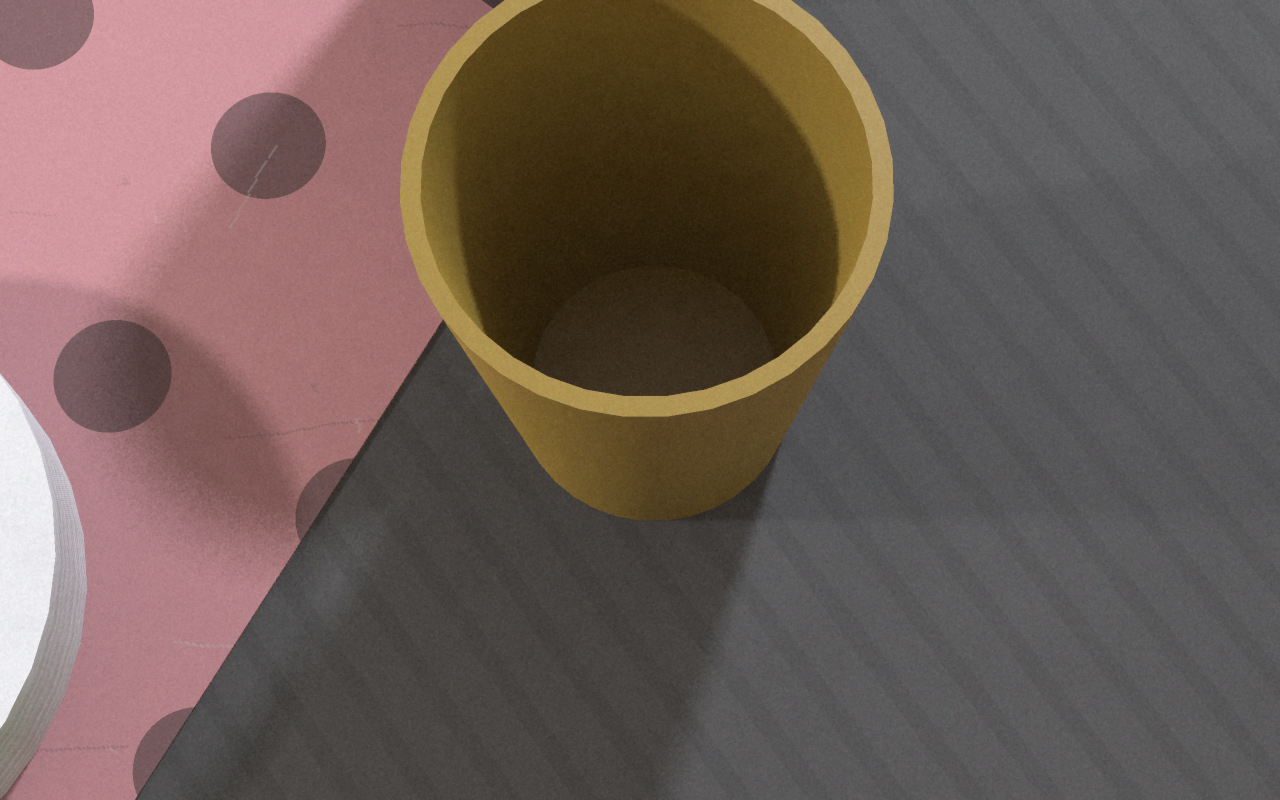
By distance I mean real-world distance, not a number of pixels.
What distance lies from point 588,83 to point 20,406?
4.56 inches

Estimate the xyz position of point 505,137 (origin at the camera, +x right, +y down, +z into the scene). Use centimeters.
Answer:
(-2.1, -4.1, 40.5)

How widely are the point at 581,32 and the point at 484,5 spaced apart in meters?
0.100

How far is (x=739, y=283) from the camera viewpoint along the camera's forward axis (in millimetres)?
462

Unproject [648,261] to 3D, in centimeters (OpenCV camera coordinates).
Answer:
(0.2, -2.5, 46.8)

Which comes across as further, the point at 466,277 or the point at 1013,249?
the point at 1013,249

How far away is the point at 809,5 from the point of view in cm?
48.9

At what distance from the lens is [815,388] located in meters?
0.466

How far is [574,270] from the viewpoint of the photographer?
46.1cm

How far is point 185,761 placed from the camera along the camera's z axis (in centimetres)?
44.8

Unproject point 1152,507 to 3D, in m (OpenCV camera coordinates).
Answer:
(0.091, 0.019, 0.459)

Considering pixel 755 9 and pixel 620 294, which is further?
pixel 620 294

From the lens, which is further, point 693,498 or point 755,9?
point 693,498

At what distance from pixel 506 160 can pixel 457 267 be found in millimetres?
23

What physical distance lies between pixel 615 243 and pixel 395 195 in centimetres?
4.6

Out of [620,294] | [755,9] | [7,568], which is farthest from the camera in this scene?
[620,294]

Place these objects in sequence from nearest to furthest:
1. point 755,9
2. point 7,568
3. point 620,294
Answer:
1. point 755,9
2. point 7,568
3. point 620,294

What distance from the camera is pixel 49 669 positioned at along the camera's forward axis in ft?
1.439

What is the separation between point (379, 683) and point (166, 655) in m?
0.038

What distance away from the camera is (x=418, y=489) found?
0.462m

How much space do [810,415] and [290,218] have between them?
0.103 meters

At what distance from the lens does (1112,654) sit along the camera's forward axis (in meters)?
0.451

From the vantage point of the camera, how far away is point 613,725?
1.472 feet
